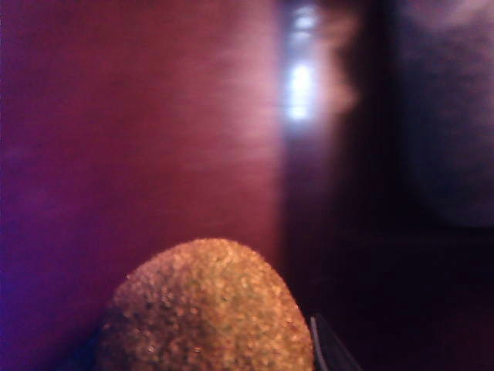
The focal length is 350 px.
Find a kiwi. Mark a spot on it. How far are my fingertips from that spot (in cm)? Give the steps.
Where the fingertips would meet: pixel (218, 321), depth ≈ 9.6 cm
Kiwi: pixel (205, 309), depth ≈ 7.6 cm
Forward = object depth − fingertip depth = 7.6 − 9.6 = -2.0 cm
Right of the fingertips ≈ -0.1 cm
Down from the fingertips ≈ -1.0 cm
Straight-line distance = √(forward² + right² + down²) = √((-2.0)² + (-0.1)² + (-1.0)²) = 2.2 cm
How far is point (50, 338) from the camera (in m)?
0.111
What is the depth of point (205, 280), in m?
0.080
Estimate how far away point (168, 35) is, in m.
0.147
